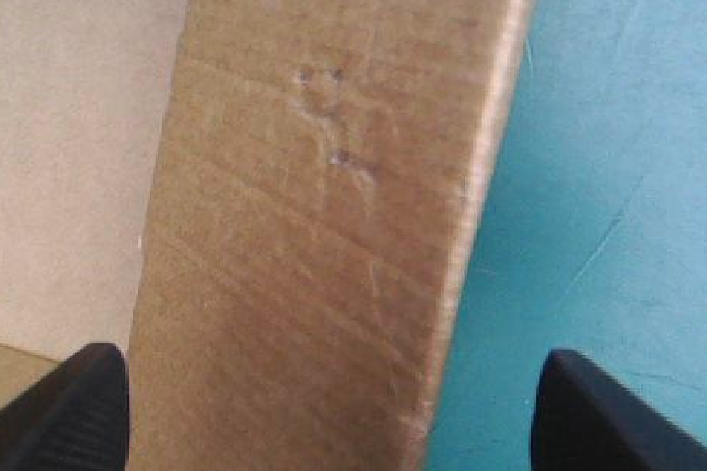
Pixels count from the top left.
Question: How much approach distance remains between the fingertips and the teal-green cover at x=669, y=100?
A: 0.468 metres
B: 0.168 metres
C: 0.101 metres
D: 0.280 metres
Answer: C

Question: teleop check: sideways distance from claw to the teal-green cover at x=669, y=100?
A: right by 0.093 metres
B: left by 0.093 metres
Answer: A

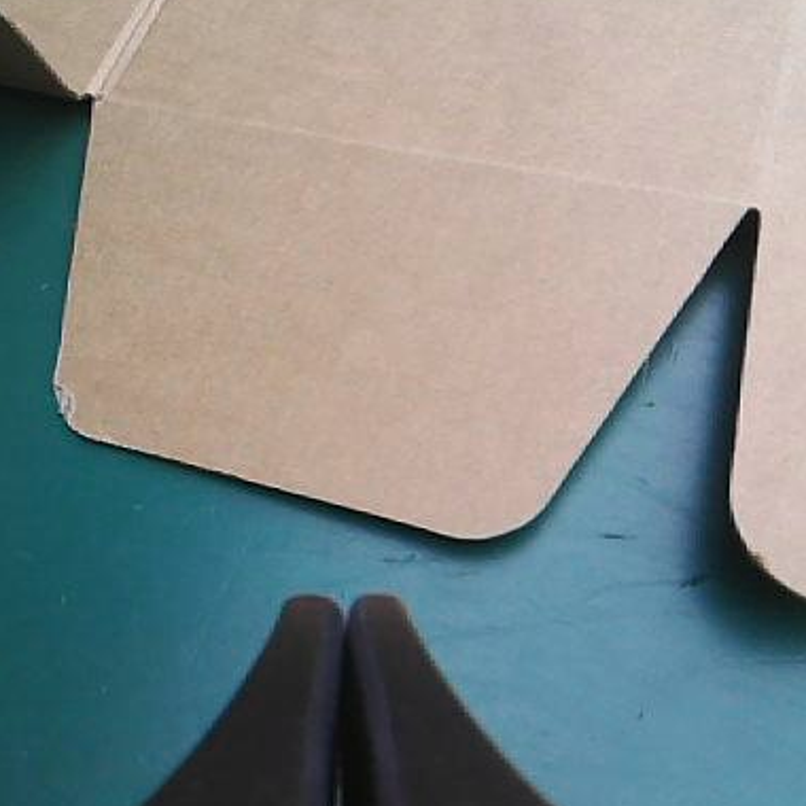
Question: How much approach distance remains between the fingertips and the box at x=376, y=298?
A: 0.301 metres
B: 0.039 metres
C: 0.153 metres
D: 0.077 metres
Answer: C

Question: teleop check: sideways distance from claw to the box at x=376, y=298? [m]
Answer: Right by 0.010 metres.

